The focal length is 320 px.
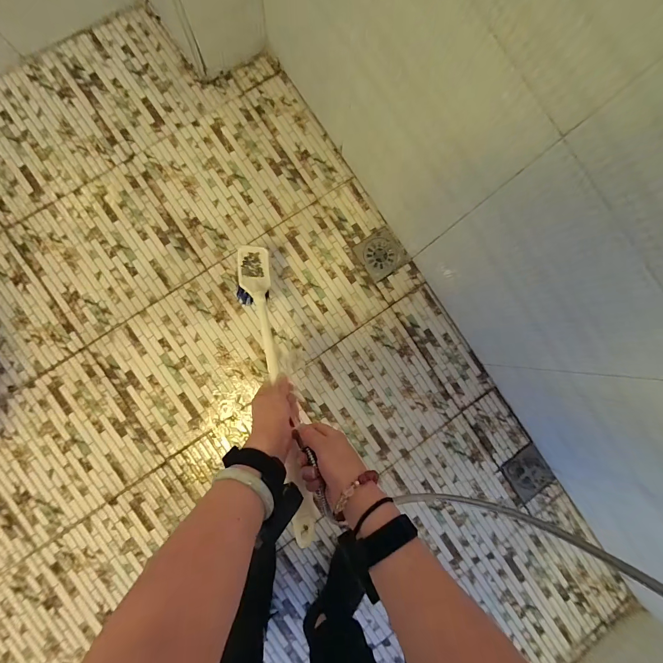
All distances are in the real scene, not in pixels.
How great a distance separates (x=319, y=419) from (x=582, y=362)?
1.628 feet

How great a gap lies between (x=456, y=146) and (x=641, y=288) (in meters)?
0.287

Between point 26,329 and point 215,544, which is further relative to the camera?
point 26,329

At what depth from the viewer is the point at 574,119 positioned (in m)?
0.311

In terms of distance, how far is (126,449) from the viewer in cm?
69.3

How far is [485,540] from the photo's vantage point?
0.754 meters

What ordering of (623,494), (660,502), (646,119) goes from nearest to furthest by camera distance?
(646,119), (660,502), (623,494)

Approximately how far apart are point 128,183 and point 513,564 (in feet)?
4.099

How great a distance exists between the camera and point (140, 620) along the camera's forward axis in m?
0.210

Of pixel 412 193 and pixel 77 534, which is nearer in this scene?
pixel 412 193

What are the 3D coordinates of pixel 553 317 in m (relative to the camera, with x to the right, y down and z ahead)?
(0.318, -0.020, 0.464)

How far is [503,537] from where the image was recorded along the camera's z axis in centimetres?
75.6

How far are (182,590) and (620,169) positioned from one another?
50.7 cm

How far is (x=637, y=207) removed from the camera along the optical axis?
308mm

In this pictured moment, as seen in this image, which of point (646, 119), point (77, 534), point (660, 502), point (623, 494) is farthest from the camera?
point (77, 534)

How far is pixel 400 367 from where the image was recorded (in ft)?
2.491

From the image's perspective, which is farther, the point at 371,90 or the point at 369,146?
the point at 369,146

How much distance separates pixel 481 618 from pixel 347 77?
76.2 cm

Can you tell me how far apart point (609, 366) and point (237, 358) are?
65.2cm

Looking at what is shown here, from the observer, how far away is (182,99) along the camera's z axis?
2.483 feet

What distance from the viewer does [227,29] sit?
28.97 inches

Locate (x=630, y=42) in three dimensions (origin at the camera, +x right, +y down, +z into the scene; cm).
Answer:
(22.8, -22.0, 24.7)

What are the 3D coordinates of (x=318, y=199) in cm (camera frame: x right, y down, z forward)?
(-3.0, -31.2, 76.5)
